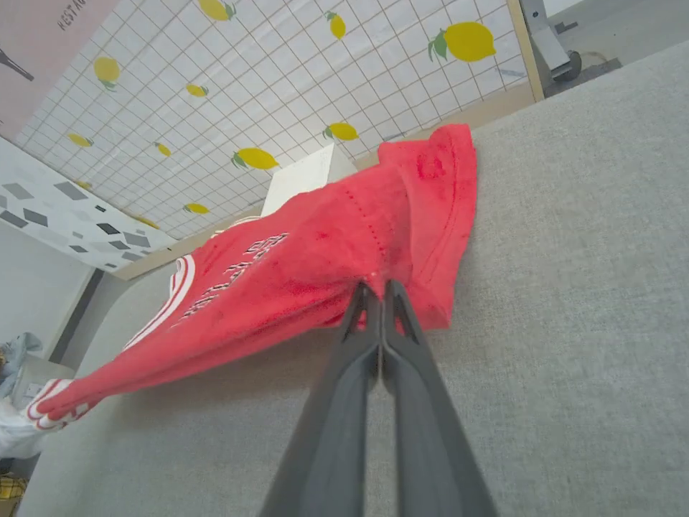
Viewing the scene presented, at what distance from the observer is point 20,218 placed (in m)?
1.345

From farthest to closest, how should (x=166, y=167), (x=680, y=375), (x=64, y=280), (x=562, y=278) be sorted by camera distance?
(x=64, y=280)
(x=166, y=167)
(x=562, y=278)
(x=680, y=375)

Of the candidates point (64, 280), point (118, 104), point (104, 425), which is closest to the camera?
point (104, 425)

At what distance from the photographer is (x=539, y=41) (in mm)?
711

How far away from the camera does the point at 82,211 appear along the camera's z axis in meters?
1.275

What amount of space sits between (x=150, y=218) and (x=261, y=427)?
48.03 inches

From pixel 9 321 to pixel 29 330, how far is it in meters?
0.091

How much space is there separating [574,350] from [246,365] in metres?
0.239

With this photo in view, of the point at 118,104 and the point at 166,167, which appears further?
the point at 166,167

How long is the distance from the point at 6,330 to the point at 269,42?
1.864 meters

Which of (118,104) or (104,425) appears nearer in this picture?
(104,425)

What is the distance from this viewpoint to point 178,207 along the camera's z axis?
47.56 inches

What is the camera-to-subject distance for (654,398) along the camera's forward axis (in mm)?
134

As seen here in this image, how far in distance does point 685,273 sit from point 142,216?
141.3cm

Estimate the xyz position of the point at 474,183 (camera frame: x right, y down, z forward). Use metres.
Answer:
(0.096, -0.055, 0.254)

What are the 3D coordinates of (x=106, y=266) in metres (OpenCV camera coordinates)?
(-1.049, 0.034, 1.618)

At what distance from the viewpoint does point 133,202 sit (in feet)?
3.955

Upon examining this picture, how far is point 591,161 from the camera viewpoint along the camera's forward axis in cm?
21.0

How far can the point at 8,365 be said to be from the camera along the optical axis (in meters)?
1.287

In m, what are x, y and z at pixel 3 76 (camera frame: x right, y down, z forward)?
(-0.805, -0.429, 0.839)

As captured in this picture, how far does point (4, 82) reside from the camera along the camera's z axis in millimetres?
852

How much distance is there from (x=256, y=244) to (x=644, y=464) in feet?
1.200
